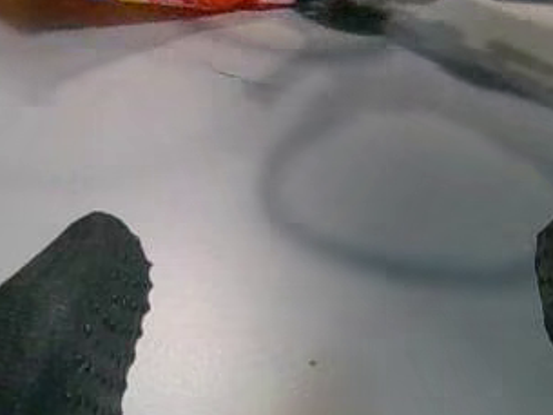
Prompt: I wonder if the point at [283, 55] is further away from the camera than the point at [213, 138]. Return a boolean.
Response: true

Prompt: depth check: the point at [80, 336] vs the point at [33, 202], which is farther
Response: point at [33, 202]

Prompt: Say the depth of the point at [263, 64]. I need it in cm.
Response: 24.1

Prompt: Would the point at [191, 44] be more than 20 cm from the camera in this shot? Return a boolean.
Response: true

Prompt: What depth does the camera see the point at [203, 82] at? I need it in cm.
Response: 23.1

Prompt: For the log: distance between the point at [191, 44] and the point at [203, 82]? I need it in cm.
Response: 2.2

